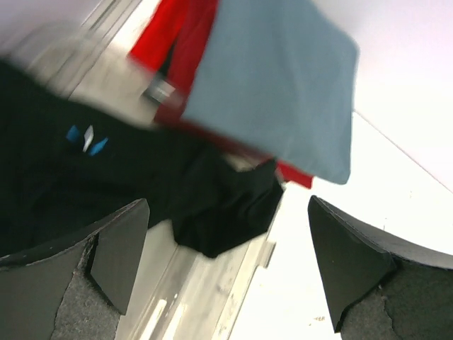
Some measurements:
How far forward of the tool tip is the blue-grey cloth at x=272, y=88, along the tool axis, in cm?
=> Around 20.1cm
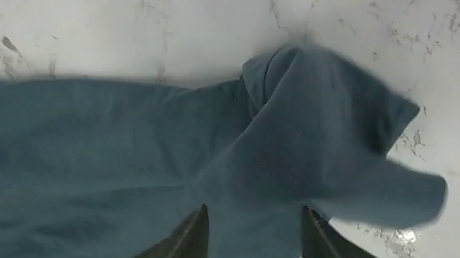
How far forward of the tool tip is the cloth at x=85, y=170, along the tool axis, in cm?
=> Around 12.2cm
